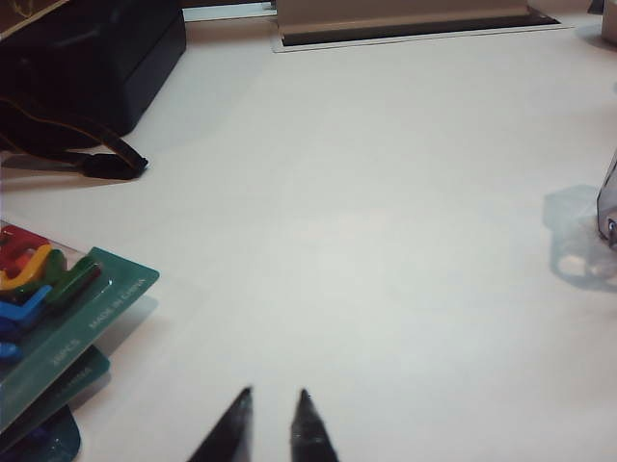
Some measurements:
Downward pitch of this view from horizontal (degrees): 42°
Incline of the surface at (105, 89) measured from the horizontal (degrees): 86°
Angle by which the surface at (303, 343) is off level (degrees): 0°
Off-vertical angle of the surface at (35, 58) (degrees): 11°
